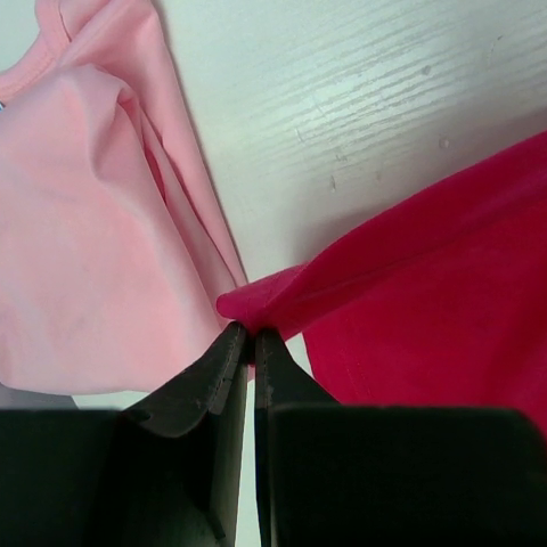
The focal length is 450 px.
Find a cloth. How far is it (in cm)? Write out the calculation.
Pixel: (67, 228)
Endpoints: (10, 68), (117, 390)
Apparent size = √((117 - 10)² + (390 - 68)²) = 339 px
True size ≈ 20.3 cm
Distance = focal length · true size / apparent size = 450 · 20.3 / 339 = 26.9 cm
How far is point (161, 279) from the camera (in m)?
0.24
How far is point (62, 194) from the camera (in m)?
0.25
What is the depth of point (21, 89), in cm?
25.1
